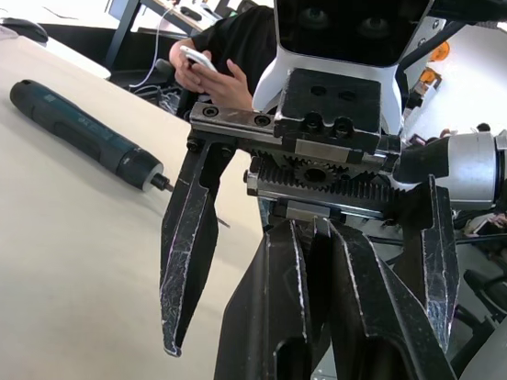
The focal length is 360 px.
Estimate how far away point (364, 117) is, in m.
0.114
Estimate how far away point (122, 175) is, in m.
0.383
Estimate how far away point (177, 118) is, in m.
0.767
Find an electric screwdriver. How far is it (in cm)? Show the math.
Pixel: (53, 112)
Edge pixels: (83, 152), (101, 124)
Apparent size = sqrt((101 - 83)^2 + (152 - 124)^2) = 33 px
True size: about 3.5 cm
Depth = focal length * true size / apparent size = 360 * 3.5 / 33 = 38.2 cm
